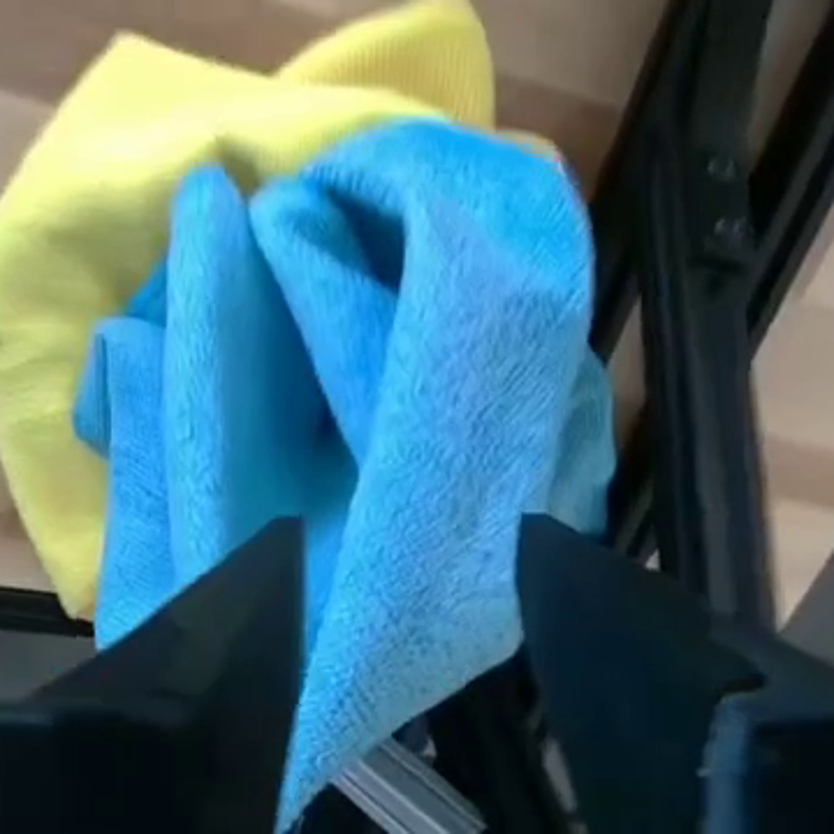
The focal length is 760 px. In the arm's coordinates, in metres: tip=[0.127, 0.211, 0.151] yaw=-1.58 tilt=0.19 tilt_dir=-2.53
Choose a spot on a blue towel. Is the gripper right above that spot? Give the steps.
Blue towel: at (383, 394)
Where the gripper would land: (382, 409)
Offset right in the picture ≈ 0.001 m
Offset up in the picture ≈ 0.001 m
Picture right, in the arm's axes = (cos(yaw), sin(yaw)) = (cos(-1.58), sin(-1.58)) = (-0.009, -1.000)
Picture up, in the arm's axes = (-sin(yaw), cos(yaw)) = (1.000, -0.009)
Move = offset right · picture right + offset up · picture up = 0.001 · (-0.009, -1.000) + 0.001 · (1.000, -0.009) = (0.001, -0.001) m
New position = tip + move = (0.127, 0.211) + (0.001, -0.001) = (0.128, 0.210) m
Distance to move = √(0.001² + (-0.001)²) = 0.001 m
Lined up (within 0.02 m)? 0.001 < 0.02, so yes
